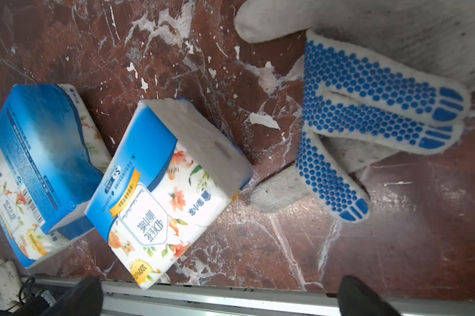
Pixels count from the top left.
Question: Please report the left/right offset of the floral pack located at 177,172 from the gripper. Use cm. Count right as positive.
Answer: -2.9

Question: Measured only along the gripper's pointing direction, how far away from the fingertips is the floral pack located at 177,172? Use cm.
Answer: 7.7

